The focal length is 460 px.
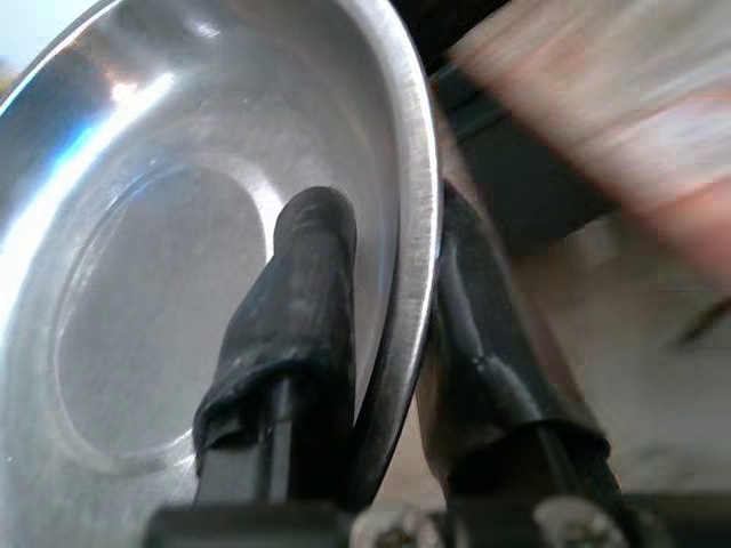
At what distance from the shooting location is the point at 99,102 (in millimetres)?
166

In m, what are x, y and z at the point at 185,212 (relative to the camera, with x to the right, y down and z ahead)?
(-0.054, -0.016, 0.141)

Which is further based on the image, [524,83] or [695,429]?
[695,429]

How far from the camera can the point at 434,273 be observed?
64mm

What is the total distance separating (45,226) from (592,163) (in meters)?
0.270

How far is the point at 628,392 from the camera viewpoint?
83.6cm

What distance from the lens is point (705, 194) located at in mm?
195

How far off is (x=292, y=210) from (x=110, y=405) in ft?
0.306

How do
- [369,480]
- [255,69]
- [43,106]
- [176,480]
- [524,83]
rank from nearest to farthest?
1. [369,480]
2. [176,480]
3. [255,69]
4. [43,106]
5. [524,83]

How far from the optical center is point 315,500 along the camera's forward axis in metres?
0.064

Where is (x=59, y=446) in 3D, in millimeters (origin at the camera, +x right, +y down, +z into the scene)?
(-87, 53, 133)

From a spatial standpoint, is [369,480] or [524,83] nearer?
[369,480]

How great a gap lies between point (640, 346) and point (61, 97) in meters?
0.957

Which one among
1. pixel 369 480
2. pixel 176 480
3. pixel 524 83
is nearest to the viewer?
pixel 369 480

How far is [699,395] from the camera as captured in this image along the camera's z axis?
796 millimetres

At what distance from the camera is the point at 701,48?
27.0 cm

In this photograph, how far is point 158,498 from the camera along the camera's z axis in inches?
4.41

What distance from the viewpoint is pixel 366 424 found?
6.3 centimetres

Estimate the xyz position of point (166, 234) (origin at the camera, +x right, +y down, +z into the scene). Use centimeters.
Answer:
(-6.1, -1.0, 14.3)

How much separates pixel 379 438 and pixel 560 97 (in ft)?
1.150

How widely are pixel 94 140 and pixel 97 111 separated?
0.036 feet

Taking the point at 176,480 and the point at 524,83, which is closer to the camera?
the point at 176,480

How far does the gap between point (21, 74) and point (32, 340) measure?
0.095 meters
